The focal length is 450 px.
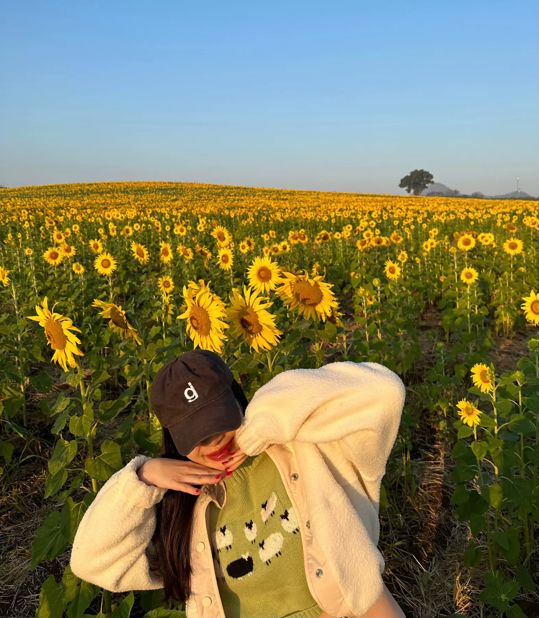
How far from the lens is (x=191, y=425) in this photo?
1482 mm

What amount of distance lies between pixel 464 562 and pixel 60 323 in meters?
2.76

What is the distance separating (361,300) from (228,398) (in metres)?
3.74

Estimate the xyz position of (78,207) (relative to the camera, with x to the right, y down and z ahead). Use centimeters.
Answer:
(-942, -499, 2205)

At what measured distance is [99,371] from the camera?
7.63ft

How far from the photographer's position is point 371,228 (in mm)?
13969

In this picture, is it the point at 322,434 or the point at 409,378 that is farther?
the point at 409,378

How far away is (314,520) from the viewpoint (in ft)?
4.83

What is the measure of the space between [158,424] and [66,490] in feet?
5.23

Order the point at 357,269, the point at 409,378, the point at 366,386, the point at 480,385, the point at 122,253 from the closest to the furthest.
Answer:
the point at 366,386 → the point at 480,385 → the point at 409,378 → the point at 357,269 → the point at 122,253

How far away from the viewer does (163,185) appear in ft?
170

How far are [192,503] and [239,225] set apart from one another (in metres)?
14.9

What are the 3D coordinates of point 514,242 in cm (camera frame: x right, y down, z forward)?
(445, -121, 811)

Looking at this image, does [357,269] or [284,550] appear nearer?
[284,550]

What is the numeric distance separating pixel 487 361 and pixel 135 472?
13.9 feet

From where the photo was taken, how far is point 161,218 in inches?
653

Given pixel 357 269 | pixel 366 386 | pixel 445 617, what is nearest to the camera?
pixel 366 386

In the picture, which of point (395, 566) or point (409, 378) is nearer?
point (395, 566)

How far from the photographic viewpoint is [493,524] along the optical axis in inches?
109

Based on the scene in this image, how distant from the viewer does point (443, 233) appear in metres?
14.5

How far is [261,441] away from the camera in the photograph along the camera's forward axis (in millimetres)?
1515

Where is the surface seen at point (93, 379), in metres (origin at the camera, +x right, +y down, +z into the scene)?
(-0.91, 0.36, 2.31)

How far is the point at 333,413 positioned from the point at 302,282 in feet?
6.10
